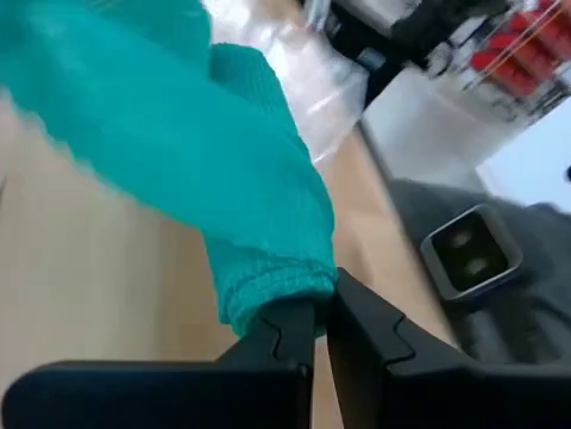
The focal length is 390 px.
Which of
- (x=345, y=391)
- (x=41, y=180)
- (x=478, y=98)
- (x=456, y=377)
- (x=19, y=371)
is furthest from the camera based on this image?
(x=478, y=98)

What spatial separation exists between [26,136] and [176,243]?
6.8cm

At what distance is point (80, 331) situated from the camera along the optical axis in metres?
0.113

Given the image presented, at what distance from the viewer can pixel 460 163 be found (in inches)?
124.31

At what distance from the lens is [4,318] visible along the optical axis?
10.3 centimetres

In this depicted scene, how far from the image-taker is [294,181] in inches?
3.74

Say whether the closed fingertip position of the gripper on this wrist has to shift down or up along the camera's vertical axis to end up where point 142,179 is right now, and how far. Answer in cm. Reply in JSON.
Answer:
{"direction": "up", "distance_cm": 2.8}

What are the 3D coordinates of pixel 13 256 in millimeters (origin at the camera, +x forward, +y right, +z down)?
(114, -82, 13)

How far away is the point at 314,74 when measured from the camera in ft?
0.916

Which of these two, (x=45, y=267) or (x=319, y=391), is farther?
(x=319, y=391)

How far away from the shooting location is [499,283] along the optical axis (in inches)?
8.17

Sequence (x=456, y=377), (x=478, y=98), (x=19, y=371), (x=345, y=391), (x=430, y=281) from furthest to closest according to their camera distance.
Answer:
1. (x=478, y=98)
2. (x=430, y=281)
3. (x=19, y=371)
4. (x=345, y=391)
5. (x=456, y=377)

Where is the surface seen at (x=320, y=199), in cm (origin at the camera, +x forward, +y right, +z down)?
(9.8, 0.9, -0.4)

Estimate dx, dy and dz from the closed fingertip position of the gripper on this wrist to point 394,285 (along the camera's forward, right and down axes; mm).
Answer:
(116, 55, 21)

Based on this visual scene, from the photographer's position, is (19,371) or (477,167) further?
(477,167)

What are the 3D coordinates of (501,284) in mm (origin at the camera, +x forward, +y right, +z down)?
(208, 116, 37)

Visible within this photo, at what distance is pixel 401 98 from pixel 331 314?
11.539 feet

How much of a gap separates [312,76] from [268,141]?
19.9 cm

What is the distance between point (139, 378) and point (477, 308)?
0.225m

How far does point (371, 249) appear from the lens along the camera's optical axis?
23.3cm

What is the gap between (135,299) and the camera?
129 mm

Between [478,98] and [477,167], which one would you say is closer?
[477,167]

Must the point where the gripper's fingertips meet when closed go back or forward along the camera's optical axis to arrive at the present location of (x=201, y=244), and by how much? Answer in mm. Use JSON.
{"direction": "forward", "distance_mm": 50}

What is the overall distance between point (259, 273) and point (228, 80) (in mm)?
60

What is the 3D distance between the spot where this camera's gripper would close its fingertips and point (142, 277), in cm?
6.5

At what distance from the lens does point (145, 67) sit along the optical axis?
9.0 cm

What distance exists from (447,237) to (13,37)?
0.220 m
